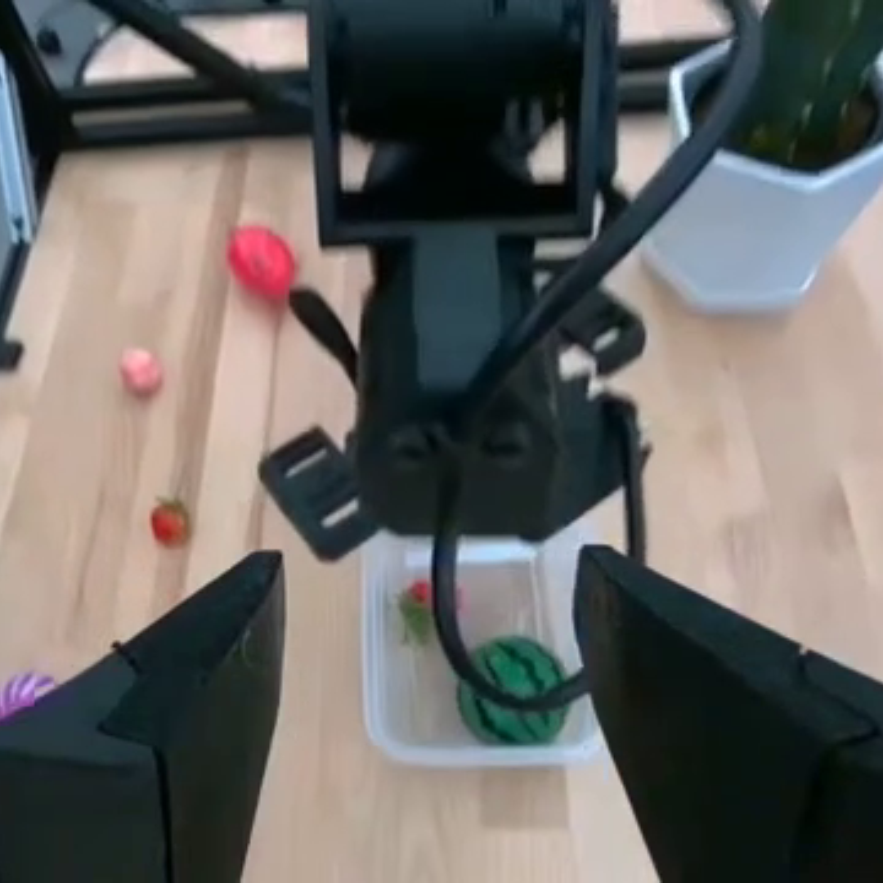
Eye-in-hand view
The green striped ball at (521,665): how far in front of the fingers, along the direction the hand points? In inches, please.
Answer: Roughly 10.3 in ahead of the tips.
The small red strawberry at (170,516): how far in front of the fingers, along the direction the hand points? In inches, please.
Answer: Roughly 15.0 in ahead of the tips.
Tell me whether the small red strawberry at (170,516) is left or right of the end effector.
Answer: That's left.
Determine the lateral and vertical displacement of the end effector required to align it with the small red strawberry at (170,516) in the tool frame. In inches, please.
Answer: Move 5.2 in left and 6.8 in down.
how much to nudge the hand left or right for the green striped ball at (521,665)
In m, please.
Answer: Maybe 0.080 m right.
